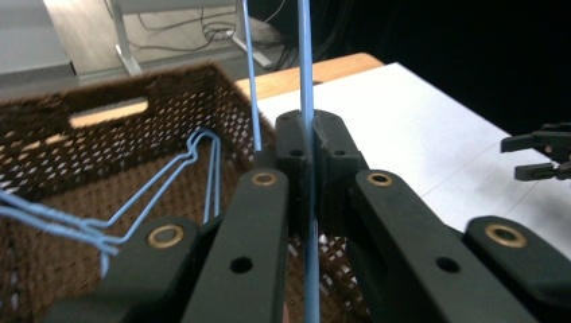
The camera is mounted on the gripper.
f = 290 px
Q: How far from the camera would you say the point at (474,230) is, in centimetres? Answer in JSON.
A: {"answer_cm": 6}
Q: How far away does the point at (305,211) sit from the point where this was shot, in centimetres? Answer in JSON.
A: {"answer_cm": 9}
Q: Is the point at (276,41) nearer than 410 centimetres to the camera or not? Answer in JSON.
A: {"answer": true}
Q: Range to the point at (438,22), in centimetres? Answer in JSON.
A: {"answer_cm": 127}
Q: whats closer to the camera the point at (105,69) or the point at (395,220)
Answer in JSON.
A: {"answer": "point at (395,220)"}
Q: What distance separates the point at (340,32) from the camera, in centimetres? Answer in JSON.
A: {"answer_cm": 163}
